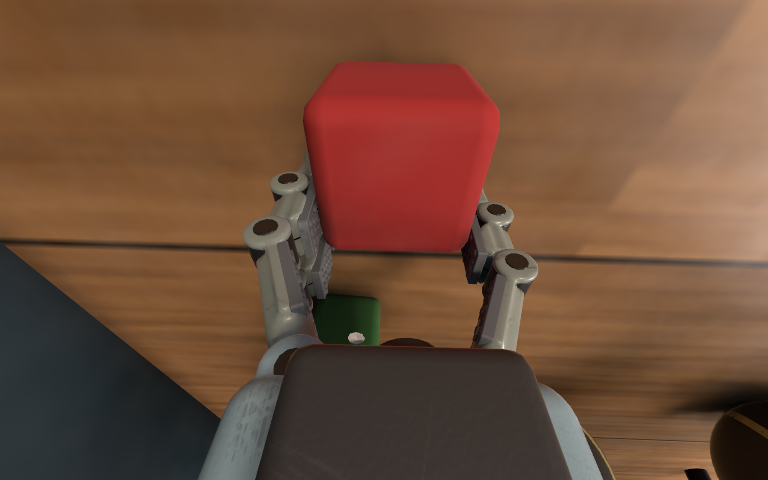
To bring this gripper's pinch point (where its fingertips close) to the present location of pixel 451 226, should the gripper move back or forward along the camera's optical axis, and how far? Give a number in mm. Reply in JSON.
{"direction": "back", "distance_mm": 41}

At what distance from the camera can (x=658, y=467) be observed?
0.69 m

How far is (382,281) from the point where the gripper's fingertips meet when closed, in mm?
110

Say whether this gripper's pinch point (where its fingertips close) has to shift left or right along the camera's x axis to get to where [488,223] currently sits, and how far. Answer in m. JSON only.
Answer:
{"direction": "right", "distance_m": 0.037}

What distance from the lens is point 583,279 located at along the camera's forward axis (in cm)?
22.9

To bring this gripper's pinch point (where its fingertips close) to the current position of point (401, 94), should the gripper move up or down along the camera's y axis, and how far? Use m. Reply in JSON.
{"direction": "up", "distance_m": 0.020}

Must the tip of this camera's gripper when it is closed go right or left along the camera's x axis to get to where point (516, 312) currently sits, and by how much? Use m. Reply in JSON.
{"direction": "right", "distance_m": 0.036}

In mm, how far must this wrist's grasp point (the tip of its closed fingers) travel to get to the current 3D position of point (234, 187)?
107

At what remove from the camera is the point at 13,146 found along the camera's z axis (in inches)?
6.48

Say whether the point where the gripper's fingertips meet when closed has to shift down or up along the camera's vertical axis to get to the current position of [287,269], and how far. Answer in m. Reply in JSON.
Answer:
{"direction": "down", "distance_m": 0.030}

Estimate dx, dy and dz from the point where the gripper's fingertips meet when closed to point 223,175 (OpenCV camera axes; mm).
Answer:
(-104, -18, 29)

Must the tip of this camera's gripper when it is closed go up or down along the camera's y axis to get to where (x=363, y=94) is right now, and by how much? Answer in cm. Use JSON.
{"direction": "up", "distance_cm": 2.0}

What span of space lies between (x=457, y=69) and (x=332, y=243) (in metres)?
0.08

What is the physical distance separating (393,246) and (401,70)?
6.5cm

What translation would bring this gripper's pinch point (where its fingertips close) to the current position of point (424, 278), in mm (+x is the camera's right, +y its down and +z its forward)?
(28, 54, 90)

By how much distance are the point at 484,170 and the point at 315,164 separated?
0.05 metres

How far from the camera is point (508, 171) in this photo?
166mm

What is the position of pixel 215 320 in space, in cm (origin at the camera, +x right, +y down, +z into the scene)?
(-17.3, 8.2, 28.9)

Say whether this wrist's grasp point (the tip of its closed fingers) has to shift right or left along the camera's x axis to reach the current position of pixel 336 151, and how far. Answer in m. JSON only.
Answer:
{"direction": "left", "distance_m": 0.020}

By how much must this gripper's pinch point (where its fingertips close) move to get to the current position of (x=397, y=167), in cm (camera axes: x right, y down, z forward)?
(-0.1, -0.1, -5.7)
